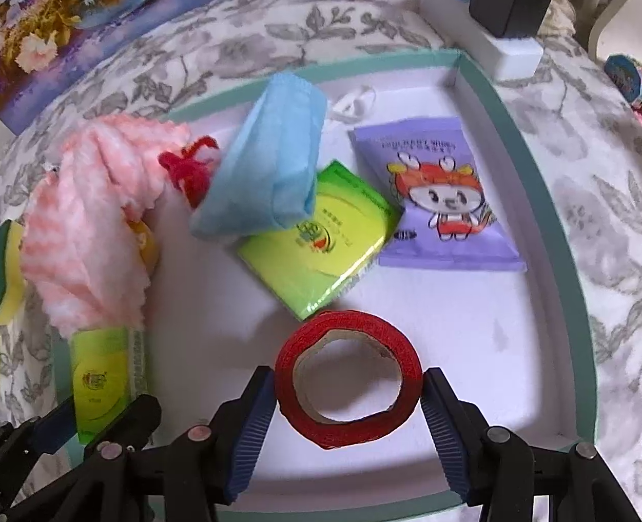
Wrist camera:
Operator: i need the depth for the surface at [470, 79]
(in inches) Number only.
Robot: 6.1
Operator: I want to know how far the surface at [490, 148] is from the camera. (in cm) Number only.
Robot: 15.5
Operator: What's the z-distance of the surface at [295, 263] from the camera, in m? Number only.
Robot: 0.132
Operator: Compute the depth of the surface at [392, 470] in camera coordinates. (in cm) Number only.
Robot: 12.3
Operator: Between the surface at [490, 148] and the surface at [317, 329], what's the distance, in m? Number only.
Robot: 0.139
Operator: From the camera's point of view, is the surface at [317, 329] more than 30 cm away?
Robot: no
